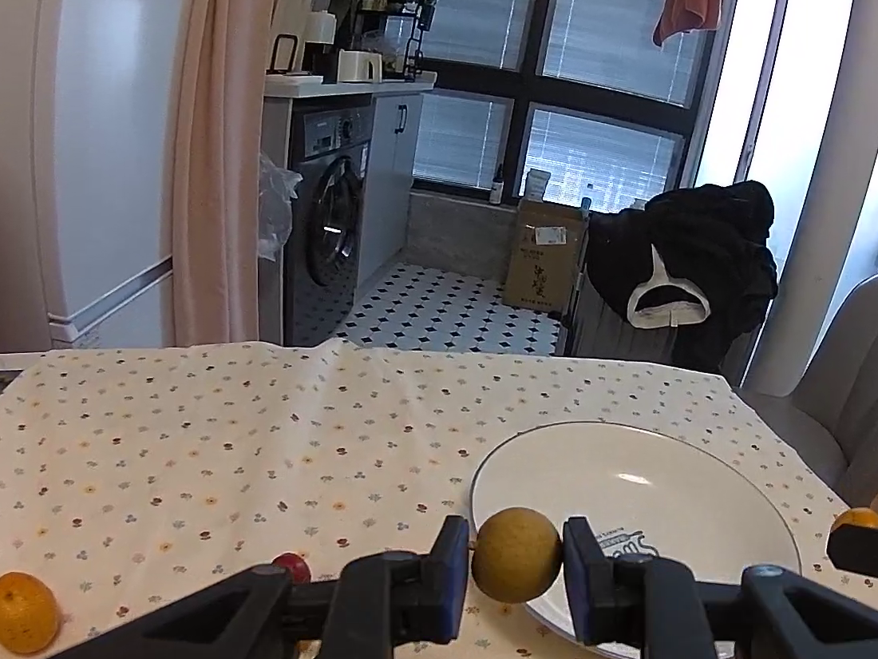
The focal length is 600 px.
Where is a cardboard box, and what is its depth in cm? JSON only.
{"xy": [543, 256], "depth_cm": 253.4}
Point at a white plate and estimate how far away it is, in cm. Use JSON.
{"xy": [725, 488], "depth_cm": 39.8}
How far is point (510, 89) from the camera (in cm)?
255.2
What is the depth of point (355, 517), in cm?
35.4
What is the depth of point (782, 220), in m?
1.39
